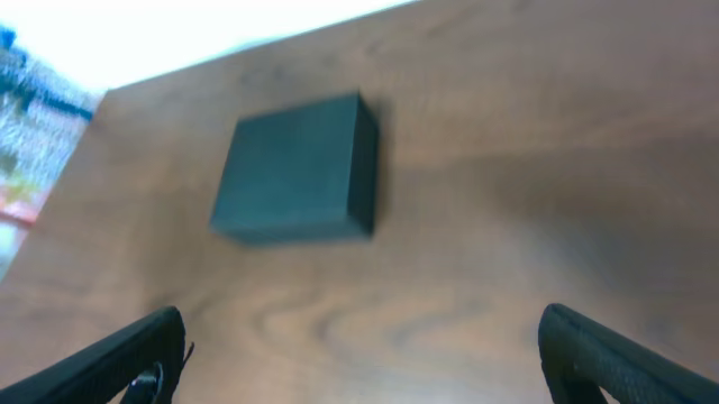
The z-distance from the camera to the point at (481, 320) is 38 centimeters.
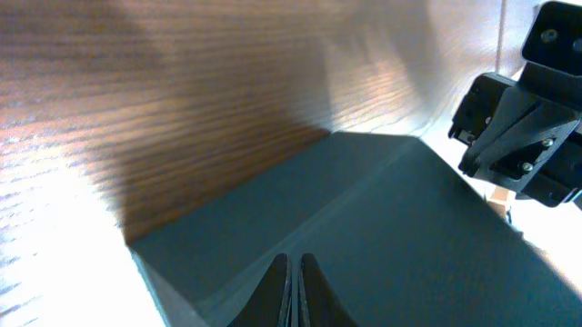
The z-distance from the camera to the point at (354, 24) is 29 centimeters.
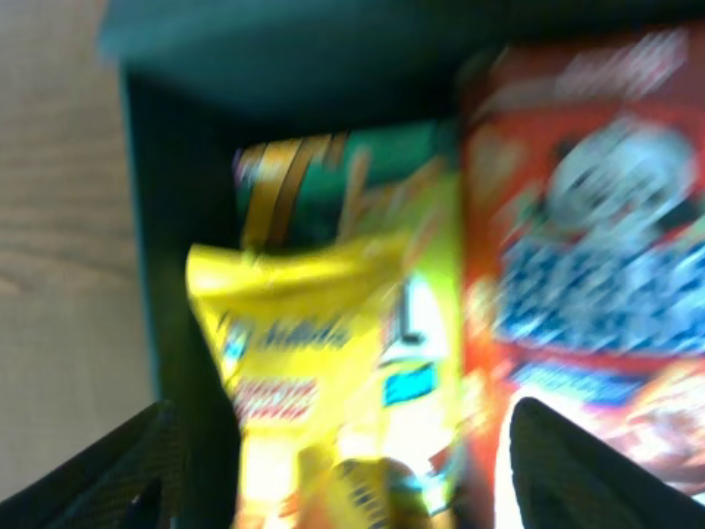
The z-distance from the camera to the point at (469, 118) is 14 centimeters.
